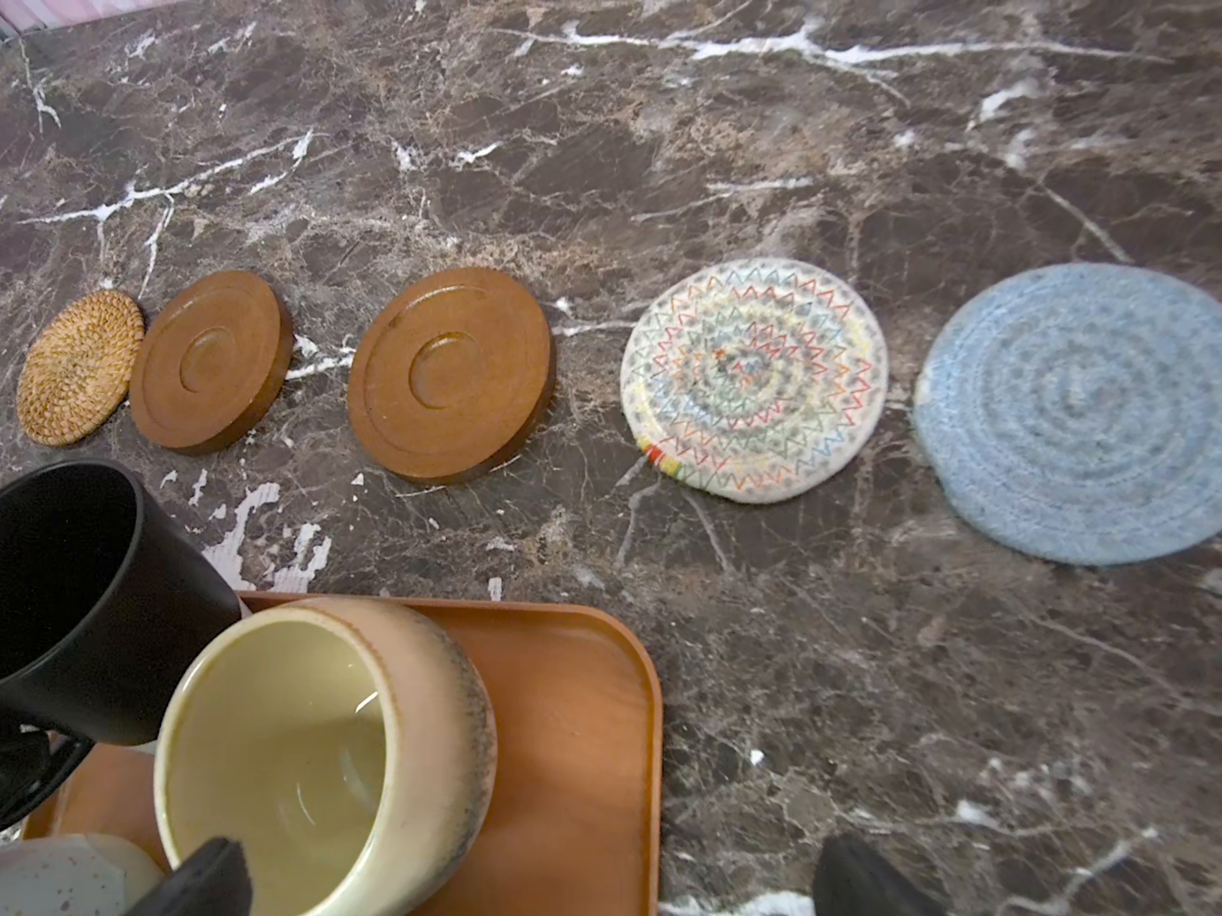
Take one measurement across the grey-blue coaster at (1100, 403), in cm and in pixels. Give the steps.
Physical size: about 10.8 cm
Opposite edges: (1099, 264), (1099, 564)
Size in pixels = 564 - 264 = 300 px
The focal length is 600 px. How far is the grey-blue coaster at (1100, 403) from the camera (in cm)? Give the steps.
Distance = focal length * physical size / size in pixels = 600 * 10.8 / 300 = 21.6 cm
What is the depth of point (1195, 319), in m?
0.208
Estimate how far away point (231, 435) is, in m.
0.336
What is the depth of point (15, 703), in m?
0.184
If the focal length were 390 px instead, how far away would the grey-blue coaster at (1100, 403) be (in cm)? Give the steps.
Distance = focal length * physical size / size in pixels = 390 * 10.8 / 300 = 14.0 cm
